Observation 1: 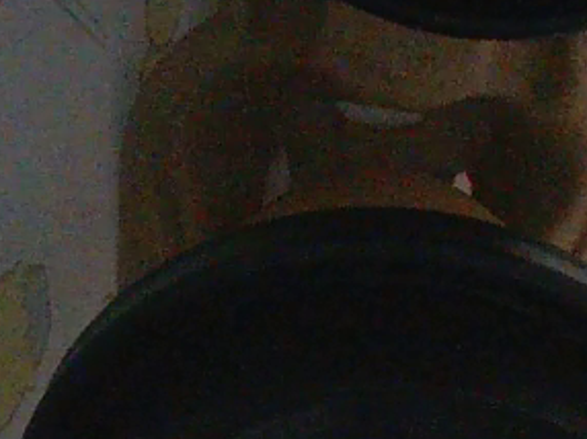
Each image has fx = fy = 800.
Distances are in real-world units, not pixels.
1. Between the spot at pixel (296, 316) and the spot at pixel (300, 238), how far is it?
0.3 inches
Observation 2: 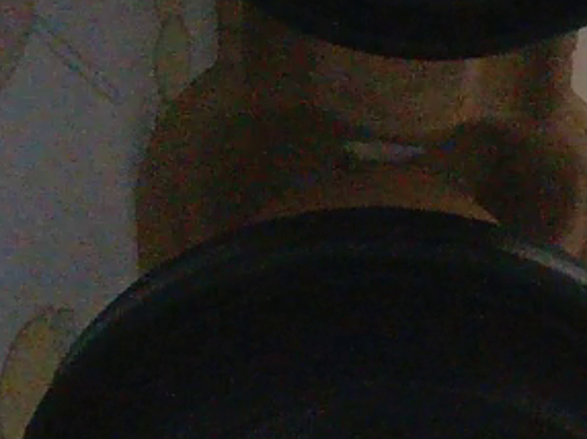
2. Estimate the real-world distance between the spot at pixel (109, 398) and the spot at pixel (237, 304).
0.7 inches
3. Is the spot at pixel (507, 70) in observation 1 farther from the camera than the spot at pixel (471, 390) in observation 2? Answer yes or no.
yes
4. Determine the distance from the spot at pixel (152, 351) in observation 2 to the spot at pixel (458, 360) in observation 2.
1.2 inches
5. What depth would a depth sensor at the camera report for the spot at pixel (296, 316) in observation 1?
2.9 inches
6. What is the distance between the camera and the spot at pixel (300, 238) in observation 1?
2.9 inches
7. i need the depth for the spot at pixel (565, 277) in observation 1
2.8 inches
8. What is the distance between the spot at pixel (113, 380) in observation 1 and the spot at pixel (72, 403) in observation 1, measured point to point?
0.2 inches
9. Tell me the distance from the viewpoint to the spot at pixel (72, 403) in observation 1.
3.2 inches
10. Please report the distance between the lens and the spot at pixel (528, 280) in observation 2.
2.9 inches
